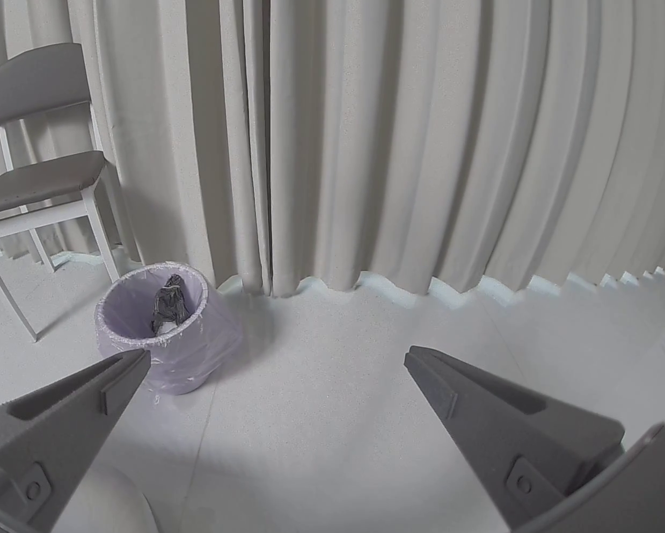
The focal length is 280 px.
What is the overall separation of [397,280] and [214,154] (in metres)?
0.67

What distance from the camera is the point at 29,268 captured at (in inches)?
28.01

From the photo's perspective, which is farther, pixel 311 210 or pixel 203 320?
pixel 311 210

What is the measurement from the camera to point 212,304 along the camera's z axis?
516mm

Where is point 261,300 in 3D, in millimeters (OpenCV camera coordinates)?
(-218, 109, 850)

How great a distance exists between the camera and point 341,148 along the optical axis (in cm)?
62.8

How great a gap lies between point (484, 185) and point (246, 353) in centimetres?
76.5

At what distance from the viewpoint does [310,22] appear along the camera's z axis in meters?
0.45

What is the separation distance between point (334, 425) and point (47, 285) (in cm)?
105.3

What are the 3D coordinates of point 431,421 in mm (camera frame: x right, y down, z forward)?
(236, 356, 612)

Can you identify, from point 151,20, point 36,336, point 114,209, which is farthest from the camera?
point 114,209

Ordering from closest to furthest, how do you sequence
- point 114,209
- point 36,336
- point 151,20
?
point 151,20
point 36,336
point 114,209

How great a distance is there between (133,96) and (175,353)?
23.54 inches

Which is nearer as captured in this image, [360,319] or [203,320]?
[203,320]

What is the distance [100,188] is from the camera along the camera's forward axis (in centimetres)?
75.7

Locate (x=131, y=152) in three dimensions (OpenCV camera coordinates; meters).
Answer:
(-0.506, -0.277, 0.545)

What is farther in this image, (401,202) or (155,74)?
(401,202)

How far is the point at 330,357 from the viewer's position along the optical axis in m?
0.73

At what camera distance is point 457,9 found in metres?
0.43

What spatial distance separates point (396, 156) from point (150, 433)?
87.0 centimetres

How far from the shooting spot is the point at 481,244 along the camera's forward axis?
798 mm

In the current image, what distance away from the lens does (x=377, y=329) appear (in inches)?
32.36

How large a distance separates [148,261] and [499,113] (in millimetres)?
1065
